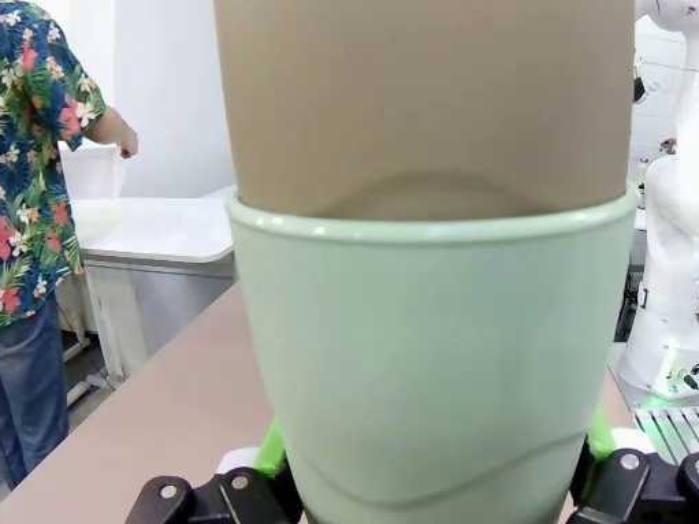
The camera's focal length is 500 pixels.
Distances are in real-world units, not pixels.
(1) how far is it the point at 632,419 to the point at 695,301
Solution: 36.0 cm.
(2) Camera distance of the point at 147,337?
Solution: 213.3 cm.
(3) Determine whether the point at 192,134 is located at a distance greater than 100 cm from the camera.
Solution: Yes.
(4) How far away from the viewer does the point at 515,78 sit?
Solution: 5.5 cm.
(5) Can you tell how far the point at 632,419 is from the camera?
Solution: 47.3 cm.
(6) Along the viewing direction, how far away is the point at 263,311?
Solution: 7.8 cm.
